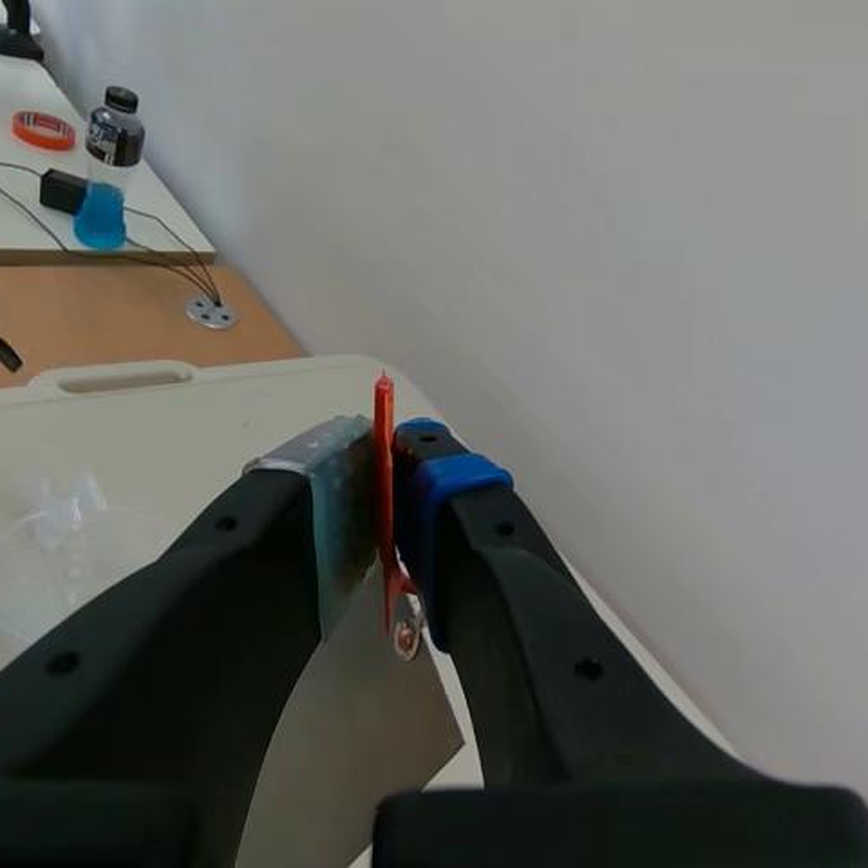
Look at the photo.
Query: Is the measured width of the blue solution below 40 mm? Answer yes or no.
Result: No.
Query: Holding the camera still, in which sideways direction must the bottle be moved to be centred in the image?
Result: right
Query: Should the blue solution go left or right if it is to be horizontally centred in this photo?
Result: right
